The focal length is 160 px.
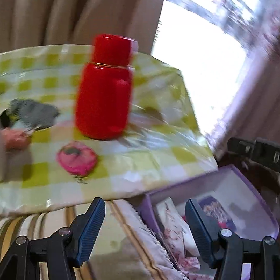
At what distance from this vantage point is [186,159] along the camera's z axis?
37.6 centimetres

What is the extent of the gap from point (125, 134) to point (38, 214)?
0.266 metres

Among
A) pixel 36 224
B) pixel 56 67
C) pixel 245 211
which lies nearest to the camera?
pixel 36 224

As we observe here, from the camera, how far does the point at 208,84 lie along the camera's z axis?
109.3 centimetres

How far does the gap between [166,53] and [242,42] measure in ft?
2.271

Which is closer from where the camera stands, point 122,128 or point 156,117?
point 122,128

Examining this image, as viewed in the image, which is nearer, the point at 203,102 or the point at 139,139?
the point at 139,139

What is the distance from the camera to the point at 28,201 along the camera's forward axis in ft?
0.658

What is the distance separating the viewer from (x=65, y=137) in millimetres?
336

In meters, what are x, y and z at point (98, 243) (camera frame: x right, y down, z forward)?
(-0.044, 0.105, 0.136)

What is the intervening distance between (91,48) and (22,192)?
0.619 metres

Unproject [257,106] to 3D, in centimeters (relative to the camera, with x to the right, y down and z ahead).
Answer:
(106.5, -34.3, 114.9)

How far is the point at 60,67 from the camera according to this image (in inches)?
21.79

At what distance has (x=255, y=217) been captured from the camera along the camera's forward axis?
0.318 metres

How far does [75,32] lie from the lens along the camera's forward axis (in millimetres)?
517

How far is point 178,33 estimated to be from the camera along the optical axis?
29.32 inches

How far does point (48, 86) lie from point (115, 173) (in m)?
0.465

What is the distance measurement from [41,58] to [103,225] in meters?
0.665

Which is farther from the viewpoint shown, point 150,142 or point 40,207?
point 150,142

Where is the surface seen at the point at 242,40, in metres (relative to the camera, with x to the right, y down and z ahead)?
(0.761, -0.796, 0.858)

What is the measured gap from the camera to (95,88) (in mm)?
292

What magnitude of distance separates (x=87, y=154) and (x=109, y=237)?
0.176 m

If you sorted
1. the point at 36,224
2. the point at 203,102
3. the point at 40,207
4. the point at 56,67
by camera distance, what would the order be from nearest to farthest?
the point at 36,224 → the point at 40,207 → the point at 56,67 → the point at 203,102
